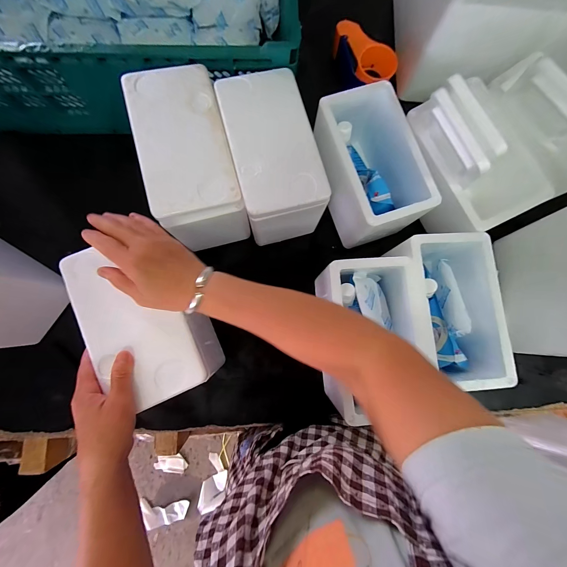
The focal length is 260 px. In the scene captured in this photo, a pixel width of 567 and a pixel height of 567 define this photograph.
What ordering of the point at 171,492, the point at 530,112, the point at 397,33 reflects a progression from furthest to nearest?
the point at 171,492, the point at 397,33, the point at 530,112

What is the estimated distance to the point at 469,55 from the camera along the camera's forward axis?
1.516 feet

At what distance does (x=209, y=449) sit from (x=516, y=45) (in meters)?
1.585

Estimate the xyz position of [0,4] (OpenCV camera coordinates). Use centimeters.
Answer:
(-50.2, -49.4, 45.2)

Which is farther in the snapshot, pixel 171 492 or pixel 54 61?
pixel 171 492

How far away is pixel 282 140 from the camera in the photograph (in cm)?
37.5

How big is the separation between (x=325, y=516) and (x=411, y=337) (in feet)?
0.806

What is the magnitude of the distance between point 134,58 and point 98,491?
0.560 m

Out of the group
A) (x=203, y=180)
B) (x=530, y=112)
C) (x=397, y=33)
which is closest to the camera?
(x=203, y=180)

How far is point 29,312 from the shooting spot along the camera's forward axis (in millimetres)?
399

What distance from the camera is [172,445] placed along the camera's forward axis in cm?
49.2

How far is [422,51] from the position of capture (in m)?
0.469

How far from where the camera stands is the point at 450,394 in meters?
0.212

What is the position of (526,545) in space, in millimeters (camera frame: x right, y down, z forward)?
(116, 126, 122)

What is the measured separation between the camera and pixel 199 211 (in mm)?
354

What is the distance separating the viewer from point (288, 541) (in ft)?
0.653

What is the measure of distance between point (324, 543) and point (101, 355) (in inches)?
11.99

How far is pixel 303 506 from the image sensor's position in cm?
21.3

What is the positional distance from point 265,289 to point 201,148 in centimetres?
23.3

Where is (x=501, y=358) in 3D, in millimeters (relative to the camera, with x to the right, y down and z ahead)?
(311, 107, 364)

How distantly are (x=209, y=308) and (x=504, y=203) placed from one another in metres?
0.522

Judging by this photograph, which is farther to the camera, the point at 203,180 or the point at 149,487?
the point at 149,487
